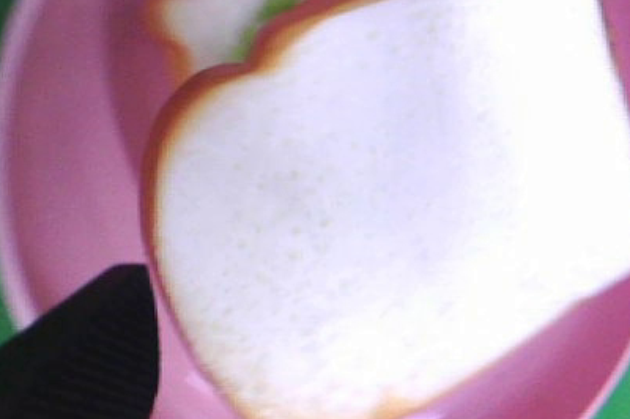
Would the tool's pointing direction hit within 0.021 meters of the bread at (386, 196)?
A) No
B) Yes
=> B
